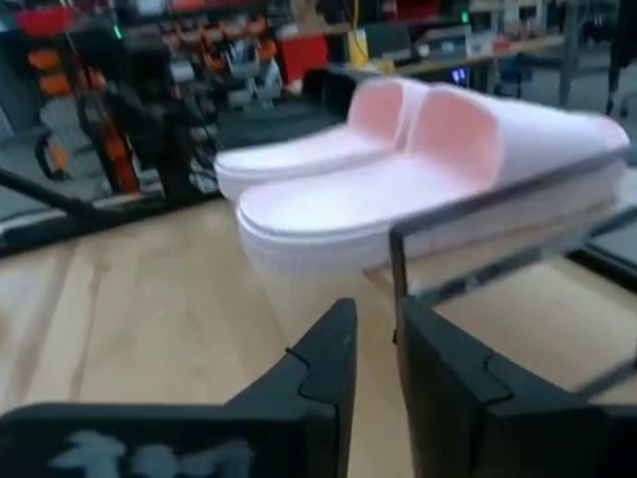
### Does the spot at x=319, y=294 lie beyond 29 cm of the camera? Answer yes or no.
yes

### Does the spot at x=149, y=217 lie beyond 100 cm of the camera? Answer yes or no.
no

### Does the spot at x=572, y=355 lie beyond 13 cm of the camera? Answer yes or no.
yes

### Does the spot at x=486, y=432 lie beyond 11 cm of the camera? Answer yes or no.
no

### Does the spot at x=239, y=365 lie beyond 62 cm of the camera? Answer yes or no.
no

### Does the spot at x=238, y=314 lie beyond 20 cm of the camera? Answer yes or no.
yes

